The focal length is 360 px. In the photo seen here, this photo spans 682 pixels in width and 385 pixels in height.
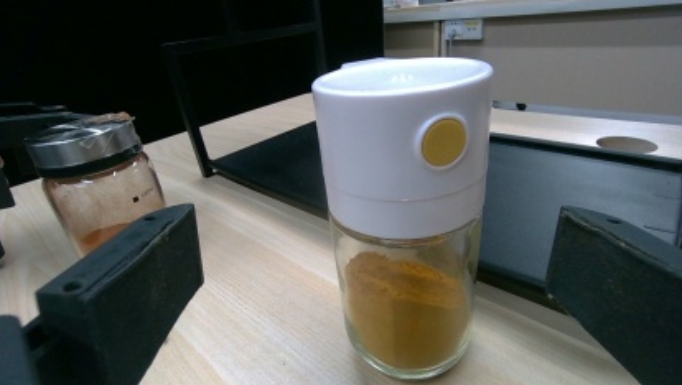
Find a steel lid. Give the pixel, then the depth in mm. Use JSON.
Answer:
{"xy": [84, 147], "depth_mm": 204}

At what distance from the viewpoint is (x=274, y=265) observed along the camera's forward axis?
0.757ft

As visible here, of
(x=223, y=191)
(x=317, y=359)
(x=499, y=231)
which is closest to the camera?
(x=317, y=359)

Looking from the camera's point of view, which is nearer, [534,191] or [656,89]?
[534,191]

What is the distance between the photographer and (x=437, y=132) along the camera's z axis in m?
0.096

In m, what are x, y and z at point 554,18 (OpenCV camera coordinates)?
(0.780, -0.636, 1.303)

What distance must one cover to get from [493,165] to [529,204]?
7.0 centimetres

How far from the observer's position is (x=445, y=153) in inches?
3.95

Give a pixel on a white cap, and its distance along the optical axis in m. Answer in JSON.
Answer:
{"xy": [407, 208], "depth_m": 0.108}

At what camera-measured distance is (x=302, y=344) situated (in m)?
0.175

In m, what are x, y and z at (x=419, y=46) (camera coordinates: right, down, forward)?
(0.360, -0.673, 1.647)

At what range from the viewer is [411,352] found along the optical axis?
0.455 feet

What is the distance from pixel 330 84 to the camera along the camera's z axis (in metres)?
0.109

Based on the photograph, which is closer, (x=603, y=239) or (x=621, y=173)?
(x=603, y=239)

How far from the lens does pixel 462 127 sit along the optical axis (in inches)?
3.86

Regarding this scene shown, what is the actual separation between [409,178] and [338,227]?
36 millimetres

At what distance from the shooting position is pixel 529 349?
162 millimetres

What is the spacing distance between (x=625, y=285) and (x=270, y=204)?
0.259 metres

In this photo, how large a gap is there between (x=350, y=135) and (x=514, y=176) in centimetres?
24.4
